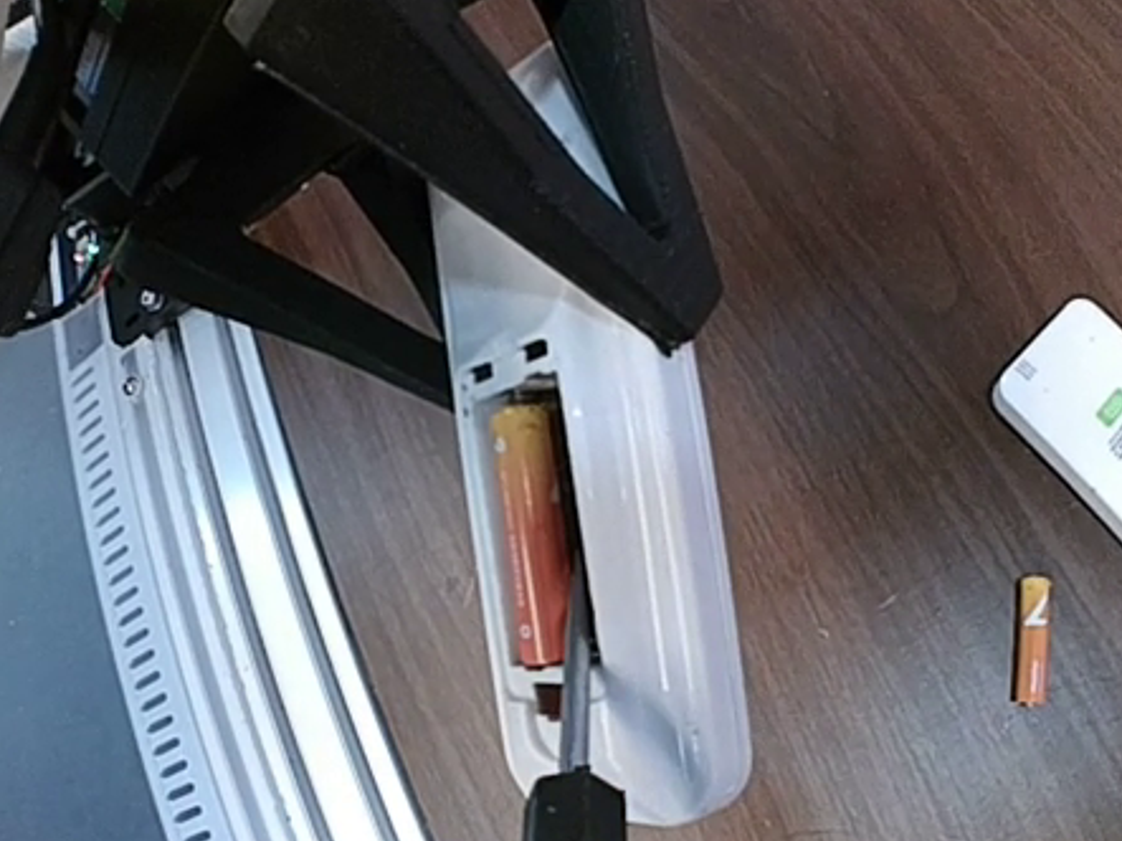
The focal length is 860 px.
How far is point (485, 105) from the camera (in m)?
0.091
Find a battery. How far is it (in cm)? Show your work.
Position in the image: (525, 426)
Edges: (521, 403), (546, 666)
Apparent size = sqrt((546 - 521)^2 + (666 - 403)^2) = 264 px
Physical size: about 4.3 cm
Distance = focal length * physical size / apparent size = 860 * 4.3 / 264 = 14.0 cm
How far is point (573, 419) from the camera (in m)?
0.129
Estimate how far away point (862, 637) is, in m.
0.285
